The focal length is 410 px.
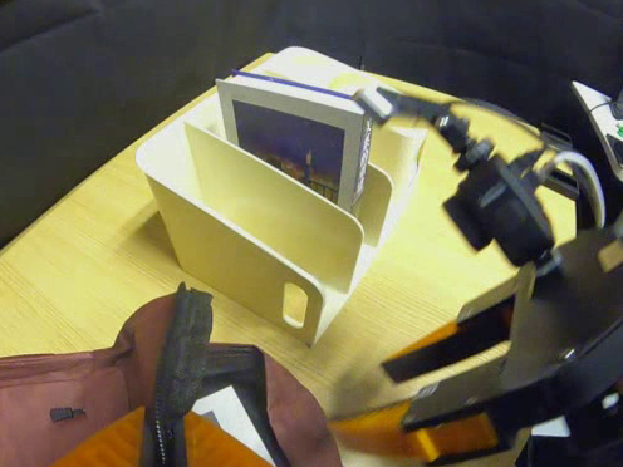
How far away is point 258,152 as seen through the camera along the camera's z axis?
1.473 ft

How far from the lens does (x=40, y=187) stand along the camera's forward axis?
494 millimetres

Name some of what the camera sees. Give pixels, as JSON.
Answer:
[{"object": "schoolbag", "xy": [18, 417]}]

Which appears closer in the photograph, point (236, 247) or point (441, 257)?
point (236, 247)

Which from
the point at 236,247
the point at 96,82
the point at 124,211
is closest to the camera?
the point at 236,247

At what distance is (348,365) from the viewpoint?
443 millimetres

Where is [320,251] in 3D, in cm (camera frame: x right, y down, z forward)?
(1.1, 2.3, 46.2)

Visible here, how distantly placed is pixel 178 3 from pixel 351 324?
1.922ft

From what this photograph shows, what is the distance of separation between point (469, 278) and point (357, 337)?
0.665 ft

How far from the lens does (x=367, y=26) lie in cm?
114.0

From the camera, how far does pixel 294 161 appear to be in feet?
1.407

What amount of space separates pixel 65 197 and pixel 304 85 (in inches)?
17.86

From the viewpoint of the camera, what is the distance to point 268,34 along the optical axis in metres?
0.813

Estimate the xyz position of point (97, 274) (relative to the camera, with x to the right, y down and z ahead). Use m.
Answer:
(-0.287, 0.063, 0.485)

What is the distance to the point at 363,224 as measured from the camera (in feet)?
1.720

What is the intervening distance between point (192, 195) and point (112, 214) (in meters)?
0.170

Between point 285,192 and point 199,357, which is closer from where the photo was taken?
point 199,357

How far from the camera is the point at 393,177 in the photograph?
56.5 centimetres
